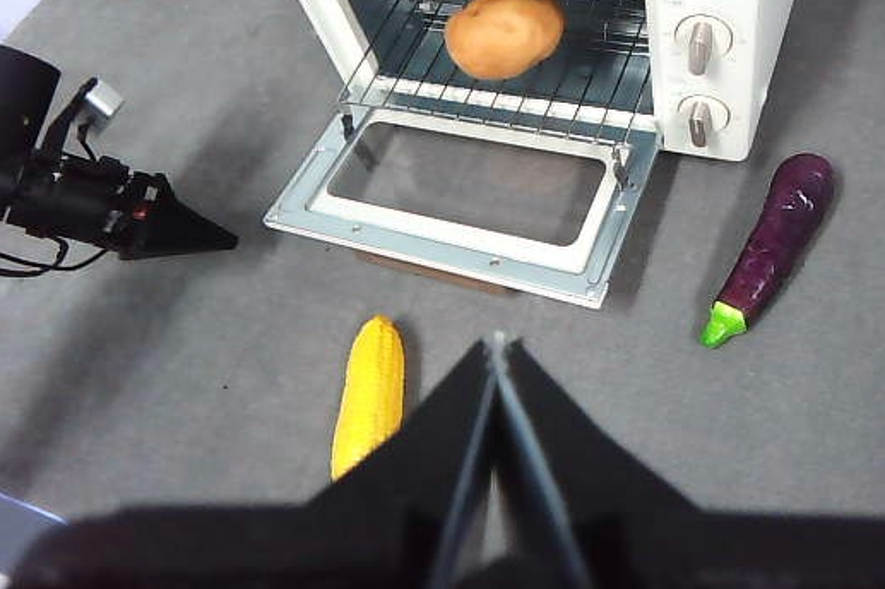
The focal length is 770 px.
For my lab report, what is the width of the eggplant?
3.5 cm

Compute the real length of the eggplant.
15.5 cm

